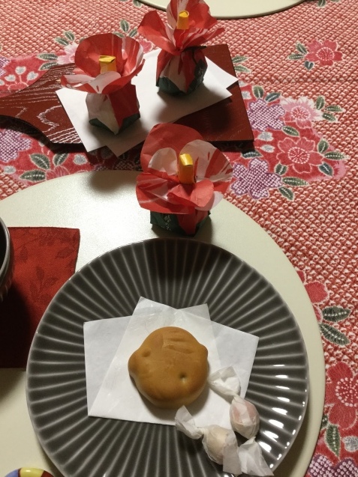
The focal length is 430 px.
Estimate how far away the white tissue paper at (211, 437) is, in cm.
25.4
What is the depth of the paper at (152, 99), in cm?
42.0
